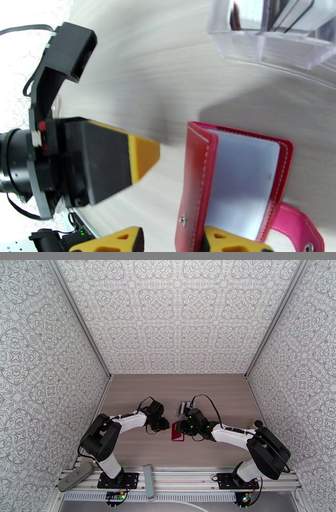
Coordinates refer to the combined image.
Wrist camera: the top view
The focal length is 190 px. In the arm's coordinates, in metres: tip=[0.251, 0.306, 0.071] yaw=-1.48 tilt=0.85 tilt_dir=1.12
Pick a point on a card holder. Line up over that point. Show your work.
Card holder: pixel (238, 182)
Going straight down, the gripper lands at: (189, 229)
Error right in the image ≈ 0.010 m
Error up in the image ≈ 0.020 m
Image right, in the arm's axes = (cos(yaw), sin(yaw)) = (cos(-1.48), sin(-1.48)) = (0.091, -0.996)
Image up, in the arm's axes = (-sin(yaw), cos(yaw)) = (0.996, 0.091)
Move = error right * image right + error up * image up = 0.010 * (0.091, -0.996) + 0.020 * (0.996, 0.091) = (0.021, -0.008) m
Goal = tip + move = (0.251, 0.306) + (0.021, -0.008) = (0.272, 0.298) m
Distance to move = sqrt(0.021^2 + (-0.008)^2) = 0.022 m
Lined up already (within 0.02 m)? 0.022 >= 0.02, so no
